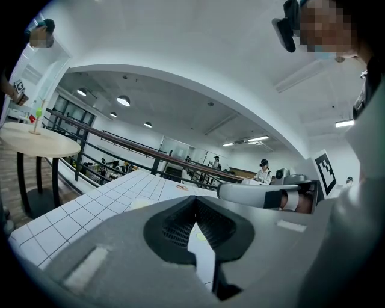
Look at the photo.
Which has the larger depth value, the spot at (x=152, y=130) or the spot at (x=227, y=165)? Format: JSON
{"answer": "spot at (x=227, y=165)"}
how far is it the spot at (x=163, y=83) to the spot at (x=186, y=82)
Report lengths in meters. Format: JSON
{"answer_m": 2.11}
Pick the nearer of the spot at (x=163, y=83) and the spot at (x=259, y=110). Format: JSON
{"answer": "spot at (x=259, y=110)"}
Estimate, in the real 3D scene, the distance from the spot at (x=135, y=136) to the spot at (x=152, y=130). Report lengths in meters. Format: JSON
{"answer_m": 0.96}
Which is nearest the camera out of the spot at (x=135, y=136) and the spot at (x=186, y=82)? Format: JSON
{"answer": "spot at (x=186, y=82)"}
